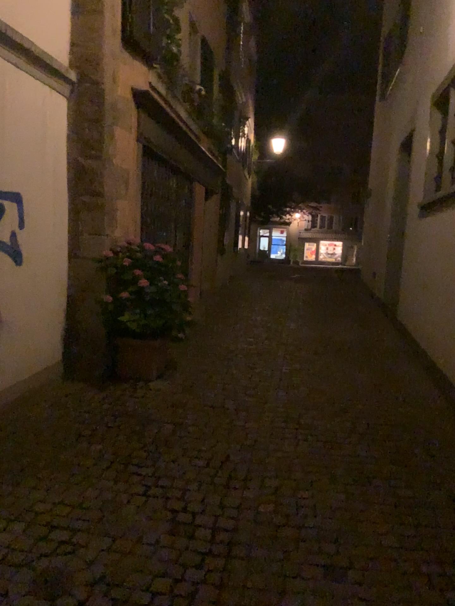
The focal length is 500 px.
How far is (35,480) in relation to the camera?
2.89 m

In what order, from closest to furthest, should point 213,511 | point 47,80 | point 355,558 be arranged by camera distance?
1. point 355,558
2. point 213,511
3. point 47,80

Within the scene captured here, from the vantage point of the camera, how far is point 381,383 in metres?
4.82

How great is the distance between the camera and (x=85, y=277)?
14.8 feet

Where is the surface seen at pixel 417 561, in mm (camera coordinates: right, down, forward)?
(876, 1218, 2311)

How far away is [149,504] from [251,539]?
23.6 inches

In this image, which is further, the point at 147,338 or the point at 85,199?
the point at 147,338

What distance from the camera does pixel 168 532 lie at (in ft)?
8.23

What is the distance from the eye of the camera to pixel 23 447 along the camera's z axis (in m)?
3.24

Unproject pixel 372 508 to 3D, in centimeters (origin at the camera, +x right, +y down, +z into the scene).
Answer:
(79, 116, 273)

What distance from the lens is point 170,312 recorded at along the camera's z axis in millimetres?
4691

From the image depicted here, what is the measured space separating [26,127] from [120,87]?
50.8 inches

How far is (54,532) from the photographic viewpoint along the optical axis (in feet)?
8.05

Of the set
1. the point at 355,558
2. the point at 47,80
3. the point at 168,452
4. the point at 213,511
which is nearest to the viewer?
the point at 355,558

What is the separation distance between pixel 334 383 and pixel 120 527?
278 centimetres

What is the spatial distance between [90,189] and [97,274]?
2.51 feet

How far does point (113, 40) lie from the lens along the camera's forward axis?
453 centimetres

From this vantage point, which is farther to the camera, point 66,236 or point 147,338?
point 147,338

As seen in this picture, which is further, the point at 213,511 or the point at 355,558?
the point at 213,511

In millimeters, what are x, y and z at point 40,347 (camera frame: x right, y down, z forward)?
(-1572, 436, 4242)

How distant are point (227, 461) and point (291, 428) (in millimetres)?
729

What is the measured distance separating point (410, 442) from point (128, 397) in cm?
226

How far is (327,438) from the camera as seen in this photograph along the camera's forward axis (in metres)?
3.64
